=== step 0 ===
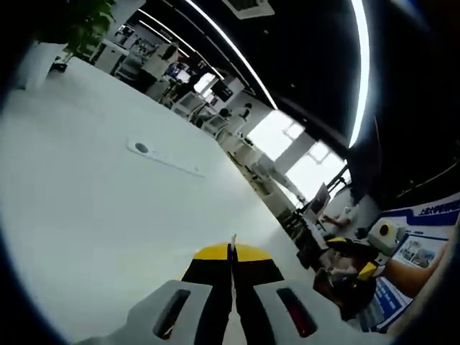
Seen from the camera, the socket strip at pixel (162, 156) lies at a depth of 41 cm.
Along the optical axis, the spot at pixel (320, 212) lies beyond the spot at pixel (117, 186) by 77 cm.
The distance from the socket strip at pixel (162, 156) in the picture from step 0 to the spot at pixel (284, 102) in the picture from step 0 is 515 cm.
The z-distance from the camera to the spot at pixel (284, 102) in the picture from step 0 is 457 cm.
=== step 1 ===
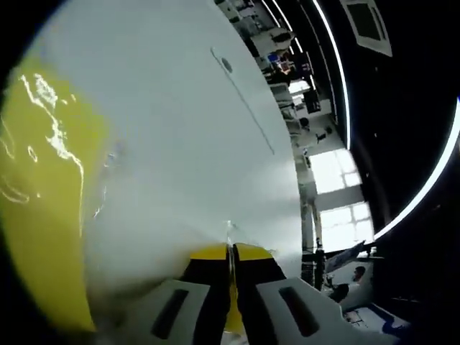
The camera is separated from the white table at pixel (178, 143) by 11 cm.
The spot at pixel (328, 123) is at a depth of 538 cm.
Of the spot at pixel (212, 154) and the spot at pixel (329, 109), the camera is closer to the spot at pixel (212, 154).
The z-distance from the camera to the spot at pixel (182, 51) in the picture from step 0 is 452 cm.
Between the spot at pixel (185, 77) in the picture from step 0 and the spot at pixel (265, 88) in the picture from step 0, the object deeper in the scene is the spot at pixel (265, 88) in the picture from step 0.
